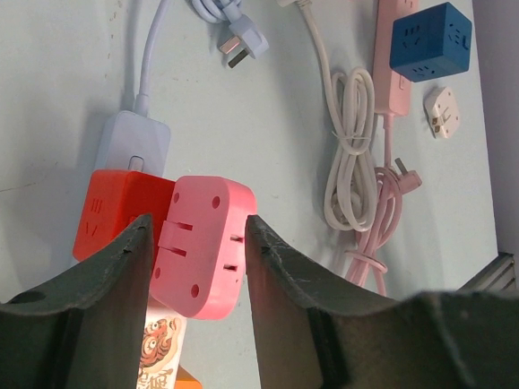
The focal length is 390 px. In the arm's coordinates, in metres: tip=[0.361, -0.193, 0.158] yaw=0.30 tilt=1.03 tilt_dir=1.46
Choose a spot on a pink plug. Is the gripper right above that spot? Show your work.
Pink plug: at (195, 285)
Where the gripper would land: (85, 207)
Offset right in the image: about 0.012 m
Offset up in the image: about -0.030 m
Image right, in the arm's axes = (cos(yaw), sin(yaw)) = (cos(0.30), sin(0.30)) = (0.955, 0.296)
Image up, in the arm's axes = (-sin(yaw), cos(yaw)) = (-0.296, 0.955)
Move = offset right * image right + offset up * image up = 0.012 * (0.955, 0.296) + (-0.030) * (-0.296, 0.955) = (0.020, -0.025) m
Goal = tip + move = (0.361, -0.193) + (0.020, -0.025) = (0.381, -0.218) m
Distance to move = sqrt(0.020^2 + (-0.025)^2) = 0.032 m
Lined up (within 0.02 m)? 0.032 >= 0.02, so no
